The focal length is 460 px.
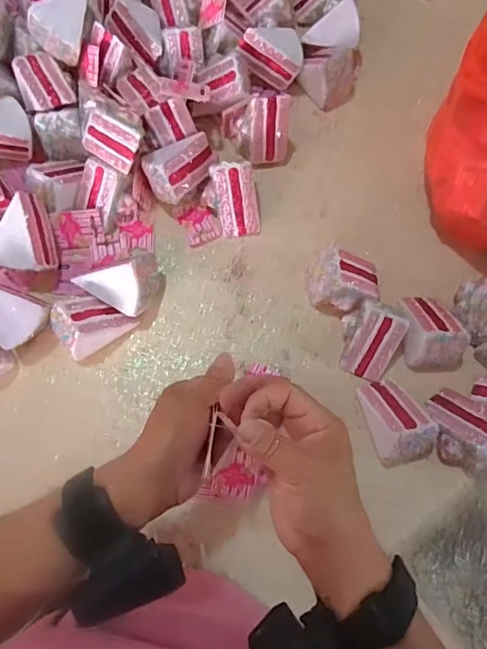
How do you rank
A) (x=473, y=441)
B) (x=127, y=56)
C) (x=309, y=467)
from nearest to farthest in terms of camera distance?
1. (x=309, y=467)
2. (x=473, y=441)
3. (x=127, y=56)

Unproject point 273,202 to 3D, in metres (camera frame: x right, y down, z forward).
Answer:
(0.041, -0.169, 0.633)

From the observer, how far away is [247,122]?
0.592 meters

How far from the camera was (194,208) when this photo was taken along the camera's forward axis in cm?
61.6

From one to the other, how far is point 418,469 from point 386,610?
0.936 feet

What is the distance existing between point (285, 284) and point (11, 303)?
32.4 cm

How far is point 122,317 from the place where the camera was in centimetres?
54.7

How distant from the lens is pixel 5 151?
610 mm

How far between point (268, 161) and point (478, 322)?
1.117 ft

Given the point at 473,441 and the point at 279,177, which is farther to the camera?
the point at 279,177

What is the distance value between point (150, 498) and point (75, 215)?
40.1 centimetres

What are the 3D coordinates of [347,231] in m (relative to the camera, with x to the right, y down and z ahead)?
(0.142, -0.127, 0.625)

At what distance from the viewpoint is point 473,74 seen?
1.823 feet

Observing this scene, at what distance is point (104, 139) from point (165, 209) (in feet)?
0.361

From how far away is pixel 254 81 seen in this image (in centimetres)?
70.2

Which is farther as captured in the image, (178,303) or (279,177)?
(279,177)

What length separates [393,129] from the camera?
679 millimetres

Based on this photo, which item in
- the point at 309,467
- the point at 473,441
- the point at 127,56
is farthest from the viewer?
the point at 127,56

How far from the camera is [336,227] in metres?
0.625

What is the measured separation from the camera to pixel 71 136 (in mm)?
608

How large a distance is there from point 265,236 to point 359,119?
24.2cm

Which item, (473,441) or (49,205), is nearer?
(473,441)

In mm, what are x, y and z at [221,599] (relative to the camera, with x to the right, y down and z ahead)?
(-20, 246, 412)
